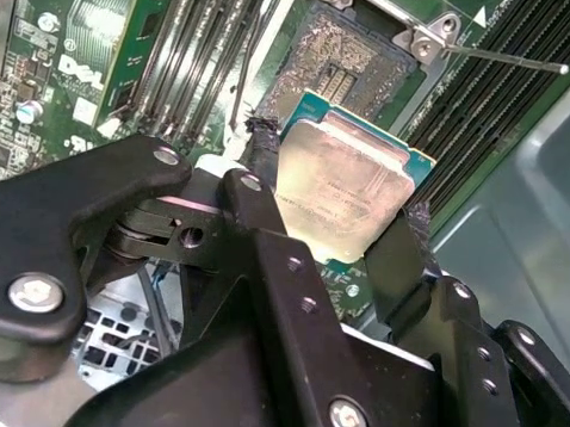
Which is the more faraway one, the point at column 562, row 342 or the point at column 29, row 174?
The point at column 562, row 342.
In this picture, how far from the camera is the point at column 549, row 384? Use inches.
Approximately 3.9 in.
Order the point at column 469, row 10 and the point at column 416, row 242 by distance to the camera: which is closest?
The point at column 416, row 242.
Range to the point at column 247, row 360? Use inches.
Approximately 2.8 in.
